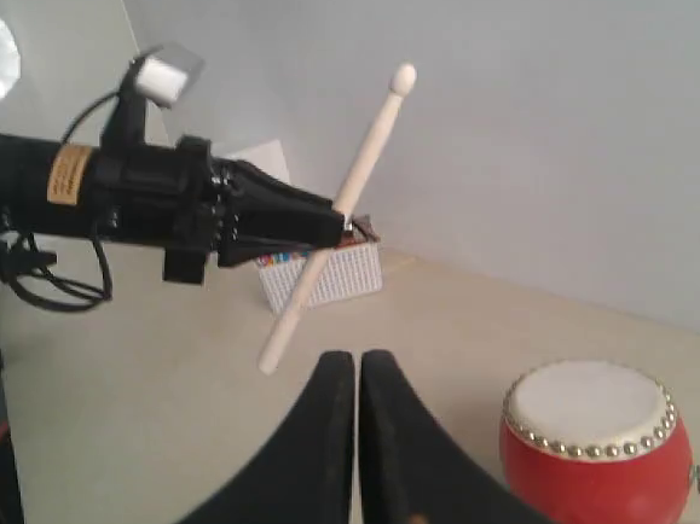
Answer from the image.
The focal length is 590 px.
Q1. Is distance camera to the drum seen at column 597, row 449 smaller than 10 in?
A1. no

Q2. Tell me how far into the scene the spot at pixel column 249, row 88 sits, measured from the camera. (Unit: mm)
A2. 1538 mm.

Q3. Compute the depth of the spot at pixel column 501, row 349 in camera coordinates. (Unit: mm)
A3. Looks like 777 mm.

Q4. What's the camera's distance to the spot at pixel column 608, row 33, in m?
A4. That's 0.654 m.

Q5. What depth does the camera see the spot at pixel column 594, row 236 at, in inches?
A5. 30.7 in.

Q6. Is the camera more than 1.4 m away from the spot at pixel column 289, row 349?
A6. no

